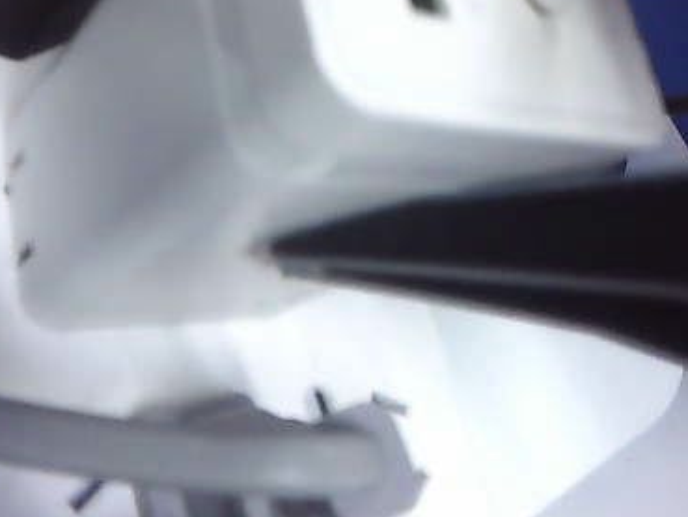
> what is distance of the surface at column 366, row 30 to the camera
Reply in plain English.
The camera is 0.064 metres from the surface at column 366, row 30.
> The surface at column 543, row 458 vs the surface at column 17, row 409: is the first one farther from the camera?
yep
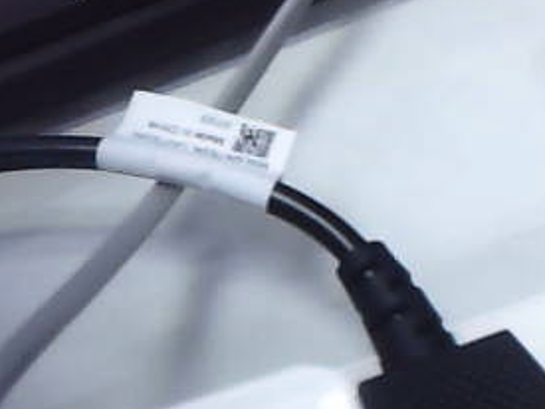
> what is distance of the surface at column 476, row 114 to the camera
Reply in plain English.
The camera is 0.225 metres from the surface at column 476, row 114.
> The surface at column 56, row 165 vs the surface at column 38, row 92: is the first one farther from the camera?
nope
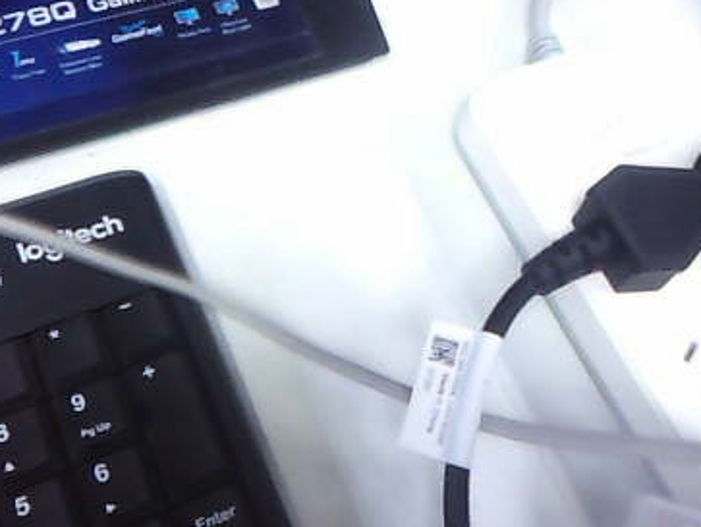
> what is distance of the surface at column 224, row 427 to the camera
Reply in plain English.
The camera is 0.237 metres from the surface at column 224, row 427.
